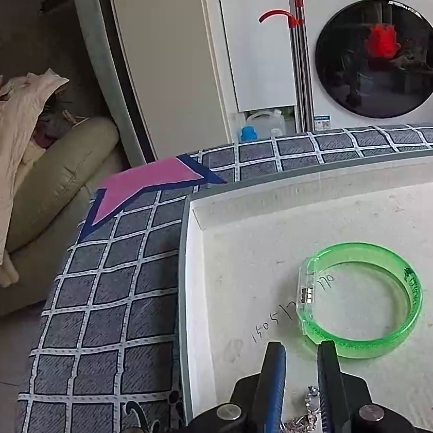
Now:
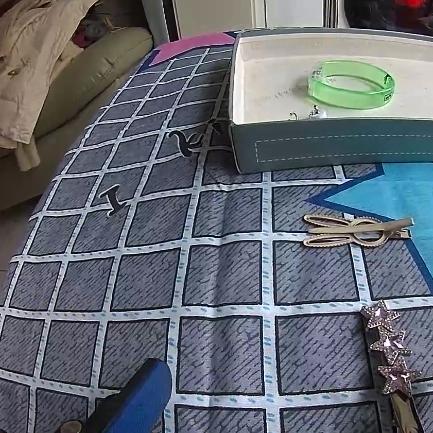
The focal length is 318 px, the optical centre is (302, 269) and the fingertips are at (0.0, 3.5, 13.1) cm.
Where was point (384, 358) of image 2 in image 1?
out of view
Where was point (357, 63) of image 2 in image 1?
[363, 244]
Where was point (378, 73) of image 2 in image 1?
[395, 261]
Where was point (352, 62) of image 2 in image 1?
[355, 236]
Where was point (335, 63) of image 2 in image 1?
[332, 248]
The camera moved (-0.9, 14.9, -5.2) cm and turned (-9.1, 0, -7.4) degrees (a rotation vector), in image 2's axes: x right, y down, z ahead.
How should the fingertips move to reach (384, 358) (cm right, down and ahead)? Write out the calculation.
Match in image 1: out of view, so can't triangulate
Depth ≈ 12.0 cm
Right of the camera ≈ 3.2 cm
Down from the camera ≈ 3.5 cm
From the fingertips = (right, down, depth) - fingertips = (3.2, 3.5, 12.0) - (0.0, 3.5, 13.1) = (3.2, 0.0, -1.1) cm
Would closing now pinch that exact spot? maybe
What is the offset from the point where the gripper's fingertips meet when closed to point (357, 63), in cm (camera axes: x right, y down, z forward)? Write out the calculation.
Match in image 1: (363, 244)
Lens distortion: too large to triangulate
Depth ≈ 24.2 cm
Right of the camera ≈ 5.0 cm
Down from the camera ≈ -18.7 cm
From the fingertips = (right, down, depth) - fingertips = (5.0, -18.7, 24.2) - (0.0, 3.5, 13.1) = (5.0, -22.2, 11.1) cm
Would closing now pinch that exact spot? no
